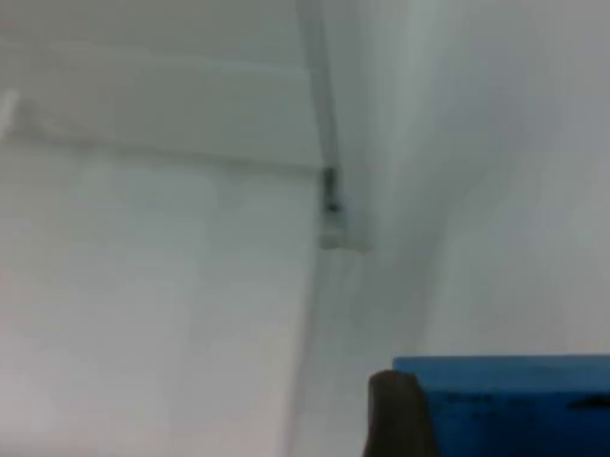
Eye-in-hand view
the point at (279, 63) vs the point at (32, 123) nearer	The point at (279, 63).
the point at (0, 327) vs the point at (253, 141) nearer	The point at (253, 141).
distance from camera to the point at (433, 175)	41.3 centimetres.
